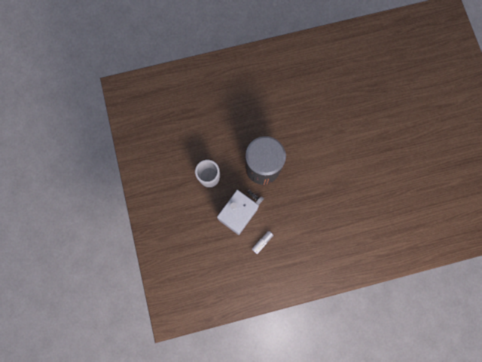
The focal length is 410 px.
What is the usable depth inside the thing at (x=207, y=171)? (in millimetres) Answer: around 51 mm
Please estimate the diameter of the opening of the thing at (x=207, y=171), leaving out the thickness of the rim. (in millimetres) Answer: around 40 mm
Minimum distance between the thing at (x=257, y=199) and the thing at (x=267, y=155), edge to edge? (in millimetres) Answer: around 19 mm
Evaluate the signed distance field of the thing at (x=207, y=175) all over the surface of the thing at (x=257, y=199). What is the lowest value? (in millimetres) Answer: around 64 mm
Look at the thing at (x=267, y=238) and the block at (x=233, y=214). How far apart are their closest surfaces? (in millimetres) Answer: around 39 mm
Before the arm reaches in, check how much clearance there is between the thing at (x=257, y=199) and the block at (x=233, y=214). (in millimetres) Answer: around 8 mm
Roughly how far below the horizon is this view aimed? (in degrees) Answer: around 80 degrees
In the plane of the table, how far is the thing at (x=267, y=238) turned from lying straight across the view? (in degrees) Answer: around 48 degrees
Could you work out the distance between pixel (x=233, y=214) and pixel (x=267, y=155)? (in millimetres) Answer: around 127 mm
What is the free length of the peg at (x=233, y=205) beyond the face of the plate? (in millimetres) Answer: around 8 mm
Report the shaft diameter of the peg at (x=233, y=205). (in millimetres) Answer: around 12 mm
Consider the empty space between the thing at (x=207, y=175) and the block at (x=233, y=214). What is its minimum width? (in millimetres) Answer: around 47 mm
